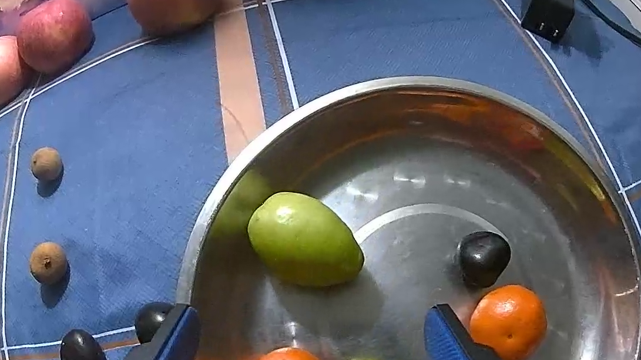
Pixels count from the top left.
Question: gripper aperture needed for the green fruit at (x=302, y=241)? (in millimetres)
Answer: 52

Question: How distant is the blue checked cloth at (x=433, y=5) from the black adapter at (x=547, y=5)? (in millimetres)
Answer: 96

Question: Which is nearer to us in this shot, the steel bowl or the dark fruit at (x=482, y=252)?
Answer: dark fruit

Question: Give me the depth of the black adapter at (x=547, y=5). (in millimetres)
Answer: 199

